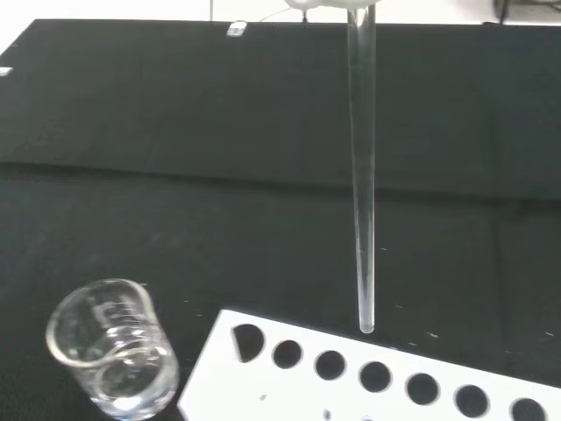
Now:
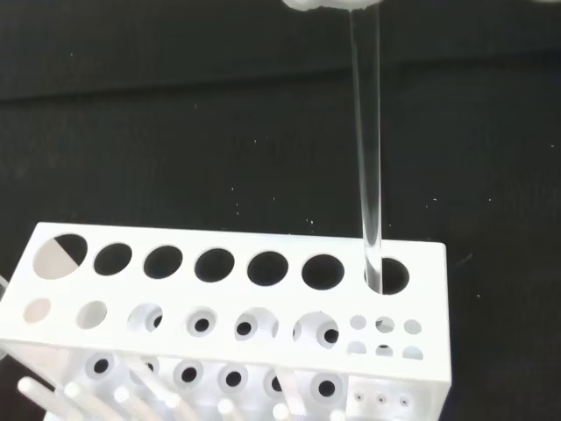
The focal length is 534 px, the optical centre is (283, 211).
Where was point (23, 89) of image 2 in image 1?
[179, 168]
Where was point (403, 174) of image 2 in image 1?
[520, 304]
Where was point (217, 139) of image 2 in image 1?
[348, 242]
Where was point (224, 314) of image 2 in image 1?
out of view
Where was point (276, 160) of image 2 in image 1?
[401, 271]
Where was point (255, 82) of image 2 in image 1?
[383, 193]
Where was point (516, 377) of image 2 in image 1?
out of view
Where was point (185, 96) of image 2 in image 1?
[320, 196]
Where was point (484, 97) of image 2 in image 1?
out of view
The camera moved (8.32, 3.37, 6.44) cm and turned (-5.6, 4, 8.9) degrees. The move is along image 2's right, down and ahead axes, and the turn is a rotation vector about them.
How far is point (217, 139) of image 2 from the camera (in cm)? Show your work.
In image 1: (348, 242)
Lens distortion: small
With the camera's turn undone = (348, 242) rotated by (5.6, -4, -8.9) degrees = (310, 182)
Parallax in x = 310 - 217 = 93 px
Pixels from centre = 310 - 283 = 27 px
Depth = (focal length * move right - pixels from centre * move ahead) / parallax = (534 * 8.32 - 27 * 6.44) / 93 = (4442.88 - 173.88) / 93 = 4269 / 93 = 45.9 cm
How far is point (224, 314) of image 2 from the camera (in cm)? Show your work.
In image 1: out of view, so can't triangulate
Depth by eye: about 26.6 cm
